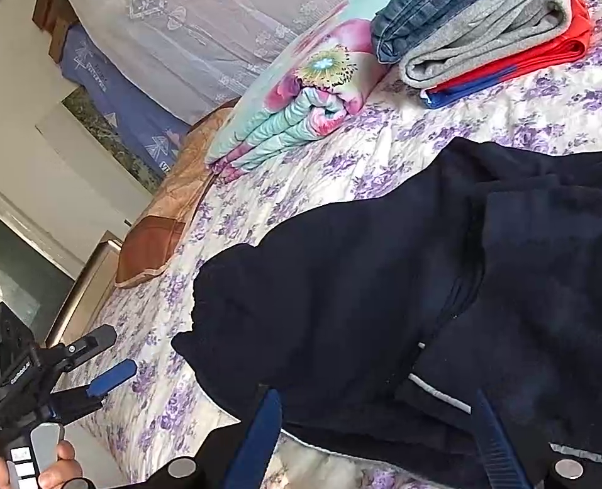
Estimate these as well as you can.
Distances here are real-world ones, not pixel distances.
The distance separating the spot at pixel [575, 1] and the spot at pixel [441, 413] is roughly 449 mm.
How much farther the spot at pixel [213, 236] is than the spot at pixel [402, 231] from the camera: 359 mm.
Comparing how far the spot at pixel [341, 477] and the spot at pixel [575, 1] are from the camera, the nearer is the spot at pixel [341, 477].
The estimated depth of the spot at pixel [252, 270] from the camera is 385 mm.
The distance separating the spot at pixel [213, 236] and the spot at pixel [402, 231] is roughly 424 mm.
Of the pair the spot at pixel [345, 324] and the spot at pixel [441, 413], the one farther out is the spot at pixel [345, 324].
Between the spot at pixel [341, 477] and the spot at pixel [252, 270], the distance is 228 mm.
